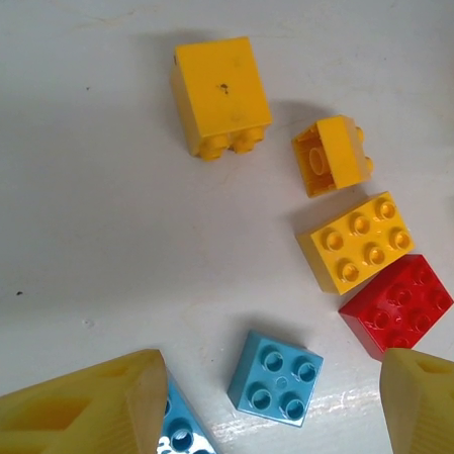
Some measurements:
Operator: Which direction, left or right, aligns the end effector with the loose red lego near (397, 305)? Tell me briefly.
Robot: Right.
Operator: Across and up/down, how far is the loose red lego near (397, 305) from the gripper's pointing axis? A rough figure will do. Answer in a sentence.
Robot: Move 0.06 m right and 0.05 m down.
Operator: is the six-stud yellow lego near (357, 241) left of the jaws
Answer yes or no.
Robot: No
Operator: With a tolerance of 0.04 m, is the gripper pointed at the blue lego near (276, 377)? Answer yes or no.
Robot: No
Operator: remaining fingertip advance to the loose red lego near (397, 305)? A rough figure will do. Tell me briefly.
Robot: 0.09 m more.
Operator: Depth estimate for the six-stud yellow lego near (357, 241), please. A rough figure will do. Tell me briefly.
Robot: Approximately 0.19 m.
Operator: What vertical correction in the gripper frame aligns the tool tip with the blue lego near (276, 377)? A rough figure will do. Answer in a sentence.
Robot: It's 0.06 m down.
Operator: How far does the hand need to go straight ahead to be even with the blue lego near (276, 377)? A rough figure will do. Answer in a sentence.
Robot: I'd say 0.06 m.
